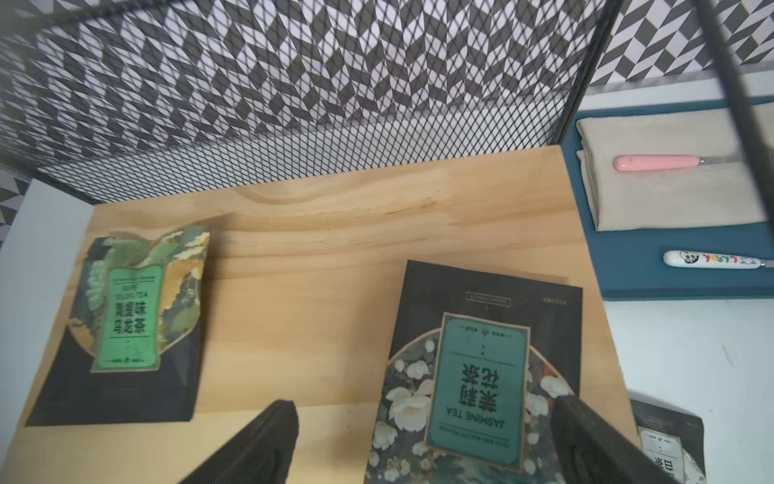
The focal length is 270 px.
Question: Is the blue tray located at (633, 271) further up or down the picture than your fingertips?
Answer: The blue tray located at (633, 271) is further up in the picture.

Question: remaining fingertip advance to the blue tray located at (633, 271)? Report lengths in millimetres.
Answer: Still 197 millimetres.

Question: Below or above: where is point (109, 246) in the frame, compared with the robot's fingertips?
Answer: Point (109, 246) appears above the robot's fingertips in the frame.

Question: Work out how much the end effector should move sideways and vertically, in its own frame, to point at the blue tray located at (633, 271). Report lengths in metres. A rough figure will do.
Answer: Shift 0.25 metres to the right and 0.06 metres down.

